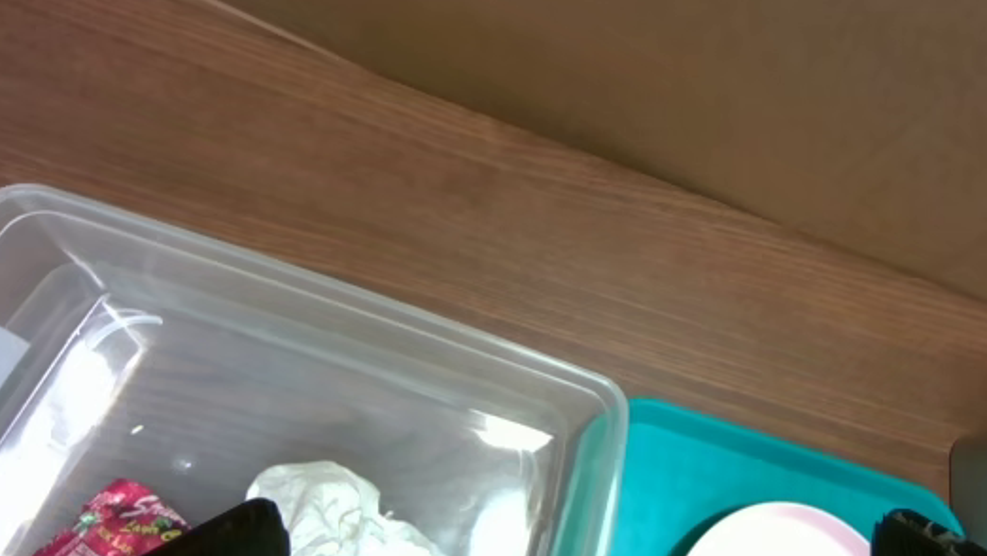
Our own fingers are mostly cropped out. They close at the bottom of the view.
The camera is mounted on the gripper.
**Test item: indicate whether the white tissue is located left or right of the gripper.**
left

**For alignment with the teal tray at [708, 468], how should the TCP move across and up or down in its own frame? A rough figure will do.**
right: 9 cm and down: 21 cm

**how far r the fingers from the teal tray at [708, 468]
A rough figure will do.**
35 cm

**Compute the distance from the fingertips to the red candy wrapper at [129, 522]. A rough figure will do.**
32 cm

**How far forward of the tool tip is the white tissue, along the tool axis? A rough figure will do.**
16 cm

